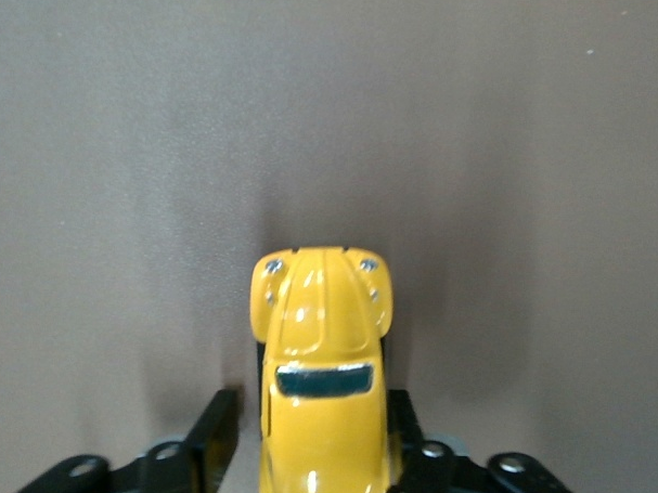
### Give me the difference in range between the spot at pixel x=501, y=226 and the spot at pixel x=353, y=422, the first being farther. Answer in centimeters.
3.7cm

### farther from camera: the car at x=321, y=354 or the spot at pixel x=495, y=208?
the spot at pixel x=495, y=208

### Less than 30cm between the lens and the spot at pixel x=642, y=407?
yes

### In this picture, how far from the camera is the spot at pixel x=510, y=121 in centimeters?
15.0cm

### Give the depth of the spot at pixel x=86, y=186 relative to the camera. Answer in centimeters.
14.3cm

